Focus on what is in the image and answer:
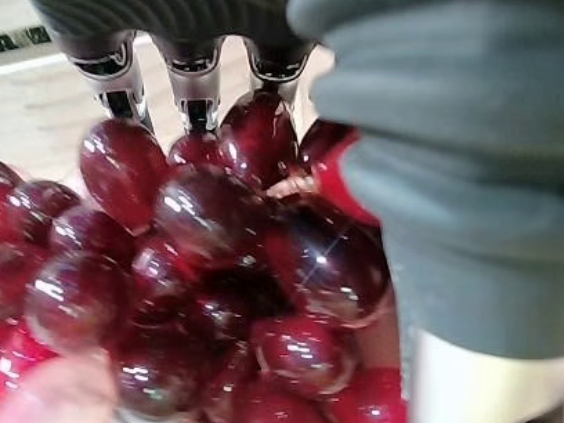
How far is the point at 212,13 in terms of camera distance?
8.0 cm

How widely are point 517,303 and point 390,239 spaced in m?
0.018

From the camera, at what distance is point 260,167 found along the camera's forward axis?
12.5 centimetres

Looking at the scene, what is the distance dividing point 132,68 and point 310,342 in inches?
3.30

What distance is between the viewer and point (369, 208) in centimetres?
6.6

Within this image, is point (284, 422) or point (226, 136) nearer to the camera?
point (284, 422)

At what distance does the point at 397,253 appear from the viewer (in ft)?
0.219

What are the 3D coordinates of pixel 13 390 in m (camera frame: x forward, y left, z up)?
(0.096, 0.065, -0.043)

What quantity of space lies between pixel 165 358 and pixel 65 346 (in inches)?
0.91

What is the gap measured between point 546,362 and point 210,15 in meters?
0.077

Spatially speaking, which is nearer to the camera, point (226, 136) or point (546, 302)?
point (546, 302)

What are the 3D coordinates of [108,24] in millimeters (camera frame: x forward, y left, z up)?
(77, 30, 32)

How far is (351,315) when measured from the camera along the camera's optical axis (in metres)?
0.093

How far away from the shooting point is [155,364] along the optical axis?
9.7 centimetres

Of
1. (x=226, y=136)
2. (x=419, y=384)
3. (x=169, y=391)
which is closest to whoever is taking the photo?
(x=419, y=384)

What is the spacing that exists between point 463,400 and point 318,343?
0.039 m

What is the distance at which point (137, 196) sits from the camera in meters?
0.119

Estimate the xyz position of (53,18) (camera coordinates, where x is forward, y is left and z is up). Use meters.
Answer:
(0.076, 0.039, 0.032)

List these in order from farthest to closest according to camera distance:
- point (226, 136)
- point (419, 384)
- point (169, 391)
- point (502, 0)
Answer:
point (226, 136), point (169, 391), point (419, 384), point (502, 0)

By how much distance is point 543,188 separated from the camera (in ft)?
0.176

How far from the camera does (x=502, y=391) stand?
0.063m

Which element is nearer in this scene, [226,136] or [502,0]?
[502,0]
